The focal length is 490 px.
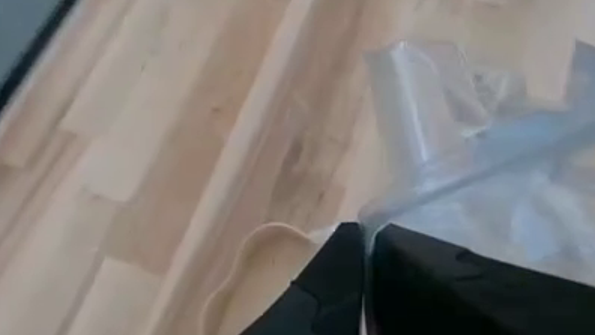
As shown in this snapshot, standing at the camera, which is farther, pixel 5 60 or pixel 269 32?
pixel 5 60

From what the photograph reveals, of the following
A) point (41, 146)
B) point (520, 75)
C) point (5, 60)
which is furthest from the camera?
point (5, 60)

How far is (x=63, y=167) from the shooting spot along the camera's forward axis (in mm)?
341

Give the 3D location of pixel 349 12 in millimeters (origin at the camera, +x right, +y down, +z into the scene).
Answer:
(39, -115, 358)

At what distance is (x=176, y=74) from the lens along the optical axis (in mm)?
360

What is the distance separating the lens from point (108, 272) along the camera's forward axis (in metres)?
0.30

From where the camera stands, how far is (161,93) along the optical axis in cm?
35.4

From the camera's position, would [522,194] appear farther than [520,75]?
No

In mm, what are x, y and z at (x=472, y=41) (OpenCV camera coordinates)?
(121, -87, 329)

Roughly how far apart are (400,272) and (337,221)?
0.21m

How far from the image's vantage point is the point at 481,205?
28.0 cm

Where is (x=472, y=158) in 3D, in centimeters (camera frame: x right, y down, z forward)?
(10.6, -0.5, 29.1)

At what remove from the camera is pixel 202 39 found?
0.37 meters

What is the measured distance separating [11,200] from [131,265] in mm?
107

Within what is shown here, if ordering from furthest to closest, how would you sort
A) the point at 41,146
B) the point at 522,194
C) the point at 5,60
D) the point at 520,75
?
1. the point at 5,60
2. the point at 41,146
3. the point at 520,75
4. the point at 522,194

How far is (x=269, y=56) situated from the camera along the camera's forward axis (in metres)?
0.35

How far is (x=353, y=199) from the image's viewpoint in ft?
0.96

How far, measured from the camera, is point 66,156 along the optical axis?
0.34 metres

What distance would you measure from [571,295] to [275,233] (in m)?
0.24

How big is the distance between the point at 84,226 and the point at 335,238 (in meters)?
0.27

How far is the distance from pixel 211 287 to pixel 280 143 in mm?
100

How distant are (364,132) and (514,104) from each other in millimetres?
96

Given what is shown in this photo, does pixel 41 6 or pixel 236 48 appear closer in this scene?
pixel 236 48
